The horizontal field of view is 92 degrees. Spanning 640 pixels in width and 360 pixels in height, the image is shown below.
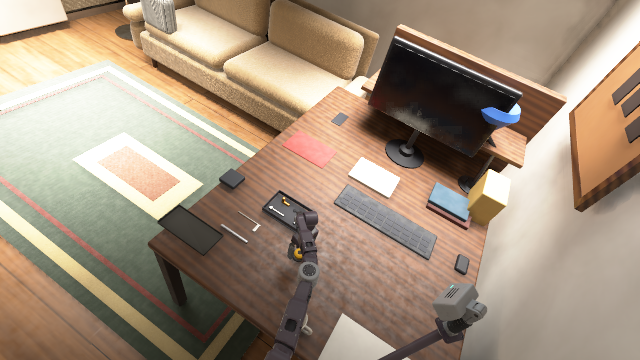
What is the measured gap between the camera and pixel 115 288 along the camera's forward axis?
1.873 meters

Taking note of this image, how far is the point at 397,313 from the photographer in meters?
1.384

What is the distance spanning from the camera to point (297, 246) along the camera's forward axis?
4.242 ft

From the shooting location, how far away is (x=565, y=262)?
4.195 ft

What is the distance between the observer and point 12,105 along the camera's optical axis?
2625 millimetres

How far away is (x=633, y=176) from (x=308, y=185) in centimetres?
136.3

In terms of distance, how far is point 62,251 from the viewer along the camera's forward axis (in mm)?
1943

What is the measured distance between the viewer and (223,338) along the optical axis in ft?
5.946

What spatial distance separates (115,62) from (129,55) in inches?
7.81

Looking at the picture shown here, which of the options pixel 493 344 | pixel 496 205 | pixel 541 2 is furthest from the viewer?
pixel 541 2

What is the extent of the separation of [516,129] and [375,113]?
94.8 centimetres

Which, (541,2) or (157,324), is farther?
(541,2)

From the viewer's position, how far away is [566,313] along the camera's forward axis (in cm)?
112.0

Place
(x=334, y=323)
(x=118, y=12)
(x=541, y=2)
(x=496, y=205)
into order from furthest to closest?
(x=118, y=12), (x=541, y=2), (x=496, y=205), (x=334, y=323)

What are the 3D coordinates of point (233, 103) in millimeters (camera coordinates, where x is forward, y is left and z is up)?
(3040, 850, 752)

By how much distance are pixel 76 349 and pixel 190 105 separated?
2.220 m

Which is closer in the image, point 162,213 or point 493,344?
point 493,344

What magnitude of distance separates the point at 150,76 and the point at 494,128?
3300 mm

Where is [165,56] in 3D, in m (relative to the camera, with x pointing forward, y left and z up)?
(3.145, 1.571, 1.256)

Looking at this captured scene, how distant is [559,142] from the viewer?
1.970 meters

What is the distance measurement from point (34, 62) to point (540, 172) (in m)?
4.525

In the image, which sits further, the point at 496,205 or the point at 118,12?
the point at 118,12

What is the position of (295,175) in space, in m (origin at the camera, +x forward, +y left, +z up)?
(1.800, 0.143, 0.026)
